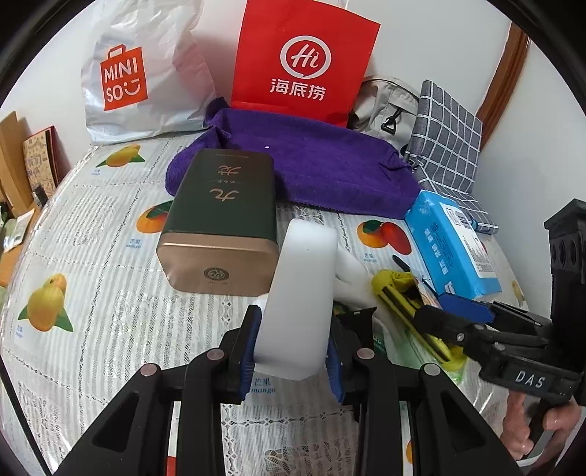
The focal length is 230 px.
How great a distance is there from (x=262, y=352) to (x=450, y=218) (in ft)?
0.89

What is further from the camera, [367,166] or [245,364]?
[367,166]

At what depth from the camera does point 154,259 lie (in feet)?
0.58

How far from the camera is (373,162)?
376 millimetres

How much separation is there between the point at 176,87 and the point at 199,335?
0.32m

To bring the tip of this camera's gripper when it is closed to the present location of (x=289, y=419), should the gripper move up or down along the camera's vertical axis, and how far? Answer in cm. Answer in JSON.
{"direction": "down", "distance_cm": 8.1}

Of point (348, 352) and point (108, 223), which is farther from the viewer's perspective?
point (108, 223)

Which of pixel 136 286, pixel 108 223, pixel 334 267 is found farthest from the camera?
pixel 108 223

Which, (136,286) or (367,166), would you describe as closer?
(136,286)

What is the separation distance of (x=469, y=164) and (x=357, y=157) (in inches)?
12.94

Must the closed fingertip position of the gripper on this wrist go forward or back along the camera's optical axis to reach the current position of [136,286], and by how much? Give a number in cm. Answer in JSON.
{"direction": "forward", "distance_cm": 2.7}

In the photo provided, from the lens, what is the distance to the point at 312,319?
91mm

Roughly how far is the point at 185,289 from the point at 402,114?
484 mm

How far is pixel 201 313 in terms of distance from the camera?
16.1 centimetres

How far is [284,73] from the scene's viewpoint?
11.35 inches

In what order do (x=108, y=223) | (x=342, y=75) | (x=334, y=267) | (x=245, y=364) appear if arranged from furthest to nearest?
1. (x=342, y=75)
2. (x=108, y=223)
3. (x=334, y=267)
4. (x=245, y=364)

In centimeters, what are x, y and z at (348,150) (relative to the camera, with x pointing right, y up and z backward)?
(11.0, 19.4, -38.0)

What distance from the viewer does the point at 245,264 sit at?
5.66 inches

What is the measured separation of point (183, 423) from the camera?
43 mm

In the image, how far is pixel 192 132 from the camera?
1.046 feet

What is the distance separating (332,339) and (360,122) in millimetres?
456

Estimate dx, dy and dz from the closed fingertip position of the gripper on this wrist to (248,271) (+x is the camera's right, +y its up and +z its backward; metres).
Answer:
(-0.028, 0.023, -0.019)

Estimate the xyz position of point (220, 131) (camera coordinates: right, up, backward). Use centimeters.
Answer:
(-9.2, 16.4, -25.8)

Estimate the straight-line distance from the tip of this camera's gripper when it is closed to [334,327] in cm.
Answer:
4.1

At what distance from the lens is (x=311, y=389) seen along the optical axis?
144 millimetres

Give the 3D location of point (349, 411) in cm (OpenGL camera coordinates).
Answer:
(4.6, -12.0, -13.7)

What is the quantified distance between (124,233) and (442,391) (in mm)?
264
